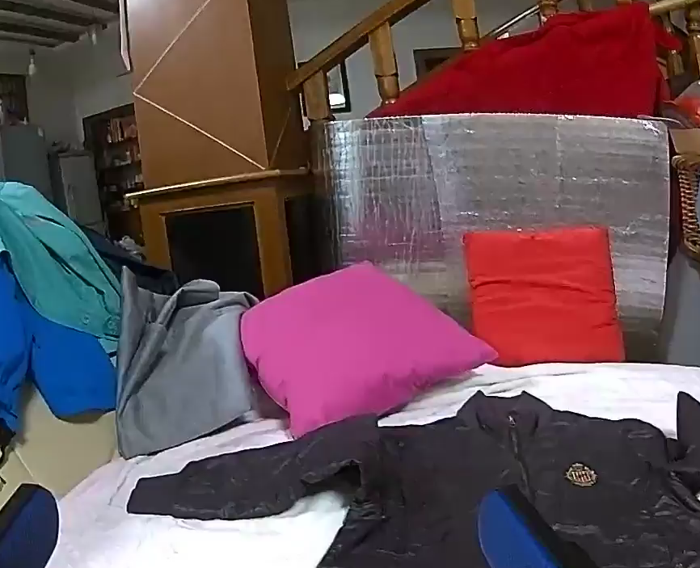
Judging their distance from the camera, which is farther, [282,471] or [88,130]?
[88,130]

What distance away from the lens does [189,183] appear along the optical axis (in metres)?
1.23

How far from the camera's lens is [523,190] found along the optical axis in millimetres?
1296

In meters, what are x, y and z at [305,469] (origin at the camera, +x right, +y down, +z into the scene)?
(-0.056, 0.246, 0.625)

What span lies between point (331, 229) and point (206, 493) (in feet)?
3.05

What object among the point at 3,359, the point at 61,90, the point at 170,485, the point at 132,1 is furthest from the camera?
the point at 61,90

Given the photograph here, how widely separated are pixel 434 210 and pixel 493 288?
0.914 feet

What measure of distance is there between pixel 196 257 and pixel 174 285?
0.758 feet

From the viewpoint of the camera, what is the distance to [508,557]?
0.10 meters

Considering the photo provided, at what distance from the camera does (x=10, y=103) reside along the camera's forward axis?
413.8 cm

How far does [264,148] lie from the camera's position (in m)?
1.21

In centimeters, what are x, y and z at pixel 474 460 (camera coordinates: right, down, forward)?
(19.0, 25.0, 67.8)

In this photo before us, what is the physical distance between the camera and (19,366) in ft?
1.93

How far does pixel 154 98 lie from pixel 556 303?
3.863ft

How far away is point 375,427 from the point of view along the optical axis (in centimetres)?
69.5

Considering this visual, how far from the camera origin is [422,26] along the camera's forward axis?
14.255 ft

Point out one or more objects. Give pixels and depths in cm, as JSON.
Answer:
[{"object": "dark quilted jacket", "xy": [465, 518], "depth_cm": 55.7}, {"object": "pink cushion", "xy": [345, 347], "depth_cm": 86.1}]

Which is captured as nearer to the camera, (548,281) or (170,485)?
(170,485)
